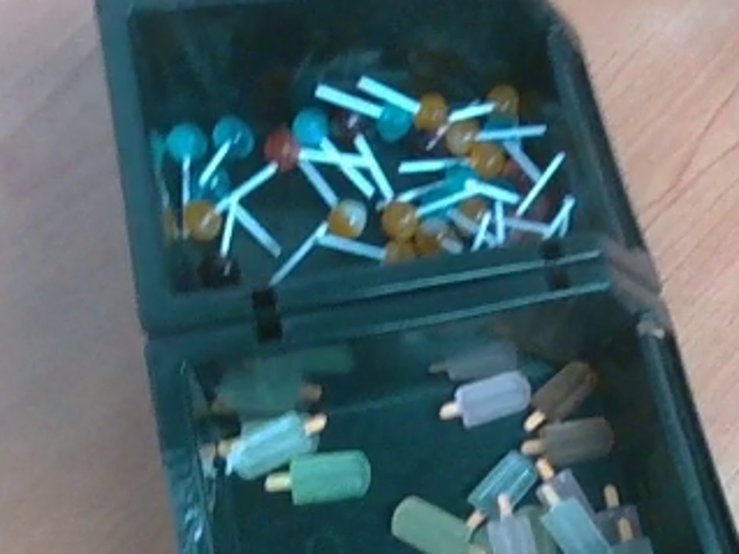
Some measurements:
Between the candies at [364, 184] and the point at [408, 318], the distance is 0.112 meters.
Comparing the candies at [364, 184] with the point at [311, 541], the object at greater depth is the candies at [364, 184].
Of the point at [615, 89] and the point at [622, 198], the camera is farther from the point at [615, 89].
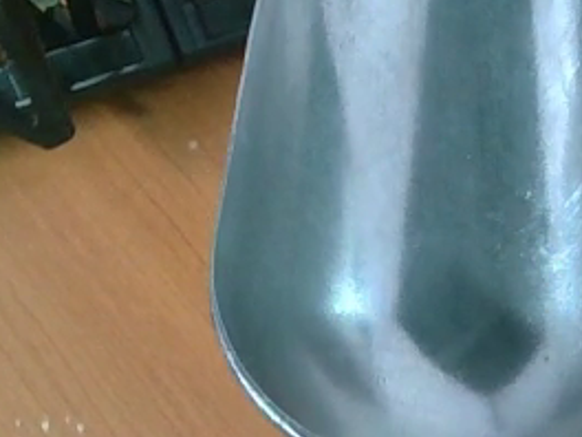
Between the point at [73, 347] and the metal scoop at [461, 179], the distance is 0.310 meters.
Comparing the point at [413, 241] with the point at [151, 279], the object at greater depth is the point at [151, 279].
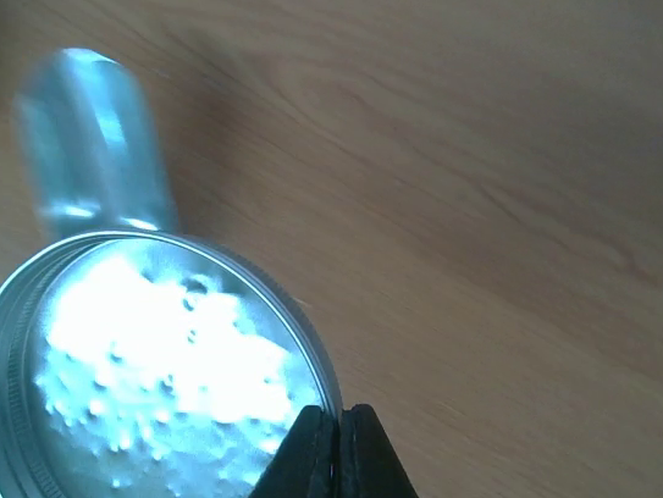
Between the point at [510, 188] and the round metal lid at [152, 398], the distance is 0.203 meters.
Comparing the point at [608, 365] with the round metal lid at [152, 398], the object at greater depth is the point at [608, 365].
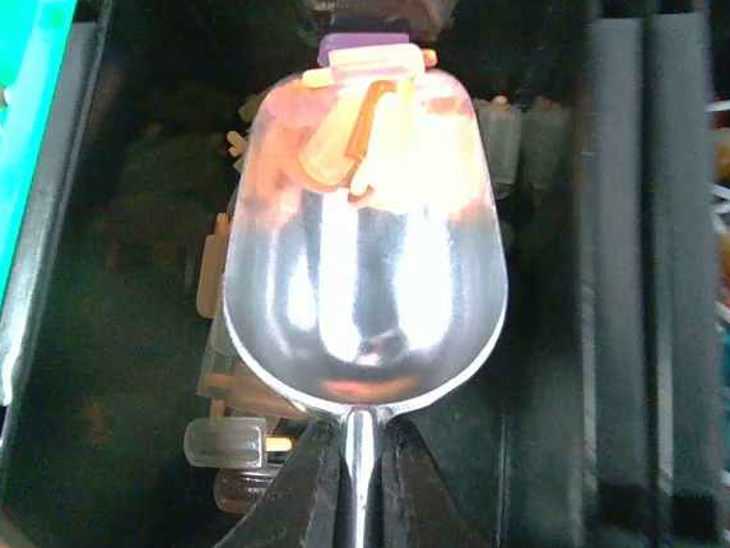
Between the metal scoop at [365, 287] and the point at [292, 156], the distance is 0.039 meters.
